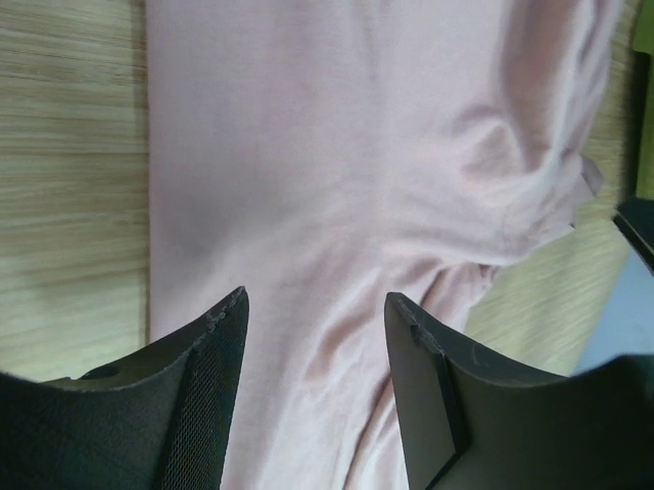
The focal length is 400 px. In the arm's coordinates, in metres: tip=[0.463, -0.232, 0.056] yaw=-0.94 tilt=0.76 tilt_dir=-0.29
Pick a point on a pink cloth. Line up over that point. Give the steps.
Pink cloth: at (351, 152)
Spot straight below the gripper: (270, 261)
Error right in the image ~ 0.041 m
Error up in the image ~ 0.042 m
Image right, in the arm's axes = (cos(yaw), sin(yaw)) = (cos(-0.94), sin(-0.94)) = (0.590, -0.808)
Image up, in the arm's axes = (-sin(yaw), cos(yaw)) = (0.808, 0.590)
Move = error right * image right + error up * image up = 0.041 * (0.590, -0.808) + 0.042 * (0.808, 0.590) = (0.058, -0.008) m
Goal = tip + move = (0.463, -0.232) + (0.058, -0.008) = (0.521, -0.240) m
Distance to move = sqrt(0.058**2 + (-0.008)**2) = 0.059 m
Already lined up (within 0.02 m)? 0.059 >= 0.02, so no
